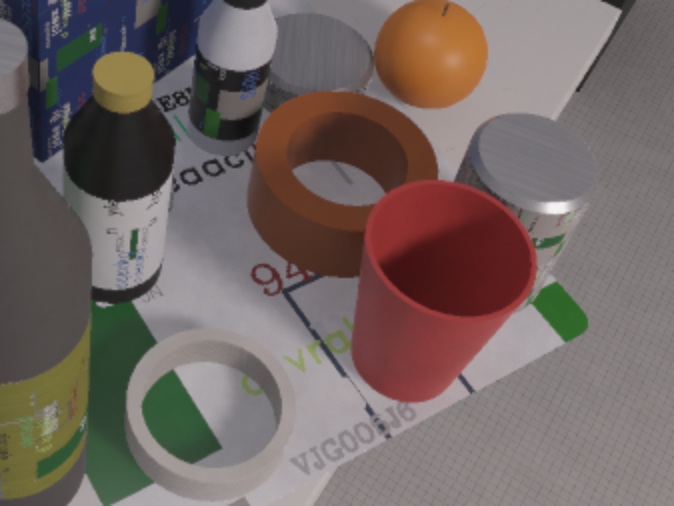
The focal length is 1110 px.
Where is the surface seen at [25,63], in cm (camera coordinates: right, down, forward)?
(-10.0, -6.1, 34.6)

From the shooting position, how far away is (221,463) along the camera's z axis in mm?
605

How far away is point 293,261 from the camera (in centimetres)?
68.9

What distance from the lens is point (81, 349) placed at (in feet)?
1.53

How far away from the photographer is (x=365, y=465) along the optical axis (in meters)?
1.63

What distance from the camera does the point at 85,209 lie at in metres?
0.58

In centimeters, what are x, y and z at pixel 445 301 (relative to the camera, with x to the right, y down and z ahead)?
(6.2, 2.8, 66.6)

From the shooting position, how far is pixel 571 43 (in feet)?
2.84

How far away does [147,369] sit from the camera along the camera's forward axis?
60.2cm

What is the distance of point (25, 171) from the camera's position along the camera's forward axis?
0.38 metres
